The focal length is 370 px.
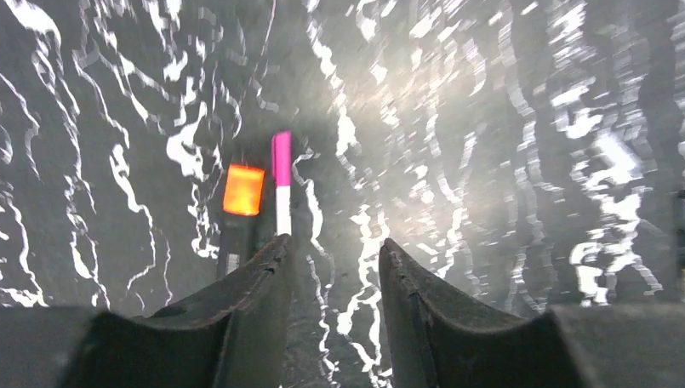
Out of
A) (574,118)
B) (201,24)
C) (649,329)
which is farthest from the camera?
(574,118)

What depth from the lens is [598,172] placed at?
0.24 m

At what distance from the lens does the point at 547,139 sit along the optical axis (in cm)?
23.3

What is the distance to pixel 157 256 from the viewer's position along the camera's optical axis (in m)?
0.26

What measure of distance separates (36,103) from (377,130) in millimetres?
208

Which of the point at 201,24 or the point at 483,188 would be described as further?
the point at 483,188

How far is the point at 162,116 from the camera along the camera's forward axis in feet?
0.73

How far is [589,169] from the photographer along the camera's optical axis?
24.1 centimetres

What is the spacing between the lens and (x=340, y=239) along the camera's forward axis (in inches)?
10.03

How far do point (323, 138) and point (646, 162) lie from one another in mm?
212

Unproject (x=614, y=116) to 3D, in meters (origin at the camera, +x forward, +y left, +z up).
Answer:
(0.229, -0.171, 0.049)

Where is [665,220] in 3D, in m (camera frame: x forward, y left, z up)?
(0.254, -0.226, -0.019)

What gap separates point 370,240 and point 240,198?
9.2 cm

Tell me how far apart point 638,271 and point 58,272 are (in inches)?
16.65

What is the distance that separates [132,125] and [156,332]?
22.0cm

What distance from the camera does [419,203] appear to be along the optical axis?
0.25 m

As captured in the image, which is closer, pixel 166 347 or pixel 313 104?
pixel 166 347

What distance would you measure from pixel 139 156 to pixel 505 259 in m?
0.26

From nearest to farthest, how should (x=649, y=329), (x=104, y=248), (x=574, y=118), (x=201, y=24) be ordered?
(x=649, y=329), (x=201, y=24), (x=574, y=118), (x=104, y=248)

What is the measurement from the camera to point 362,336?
0.931 feet

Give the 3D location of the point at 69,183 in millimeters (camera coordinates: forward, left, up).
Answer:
(237, 178, 7)

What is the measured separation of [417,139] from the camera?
232mm
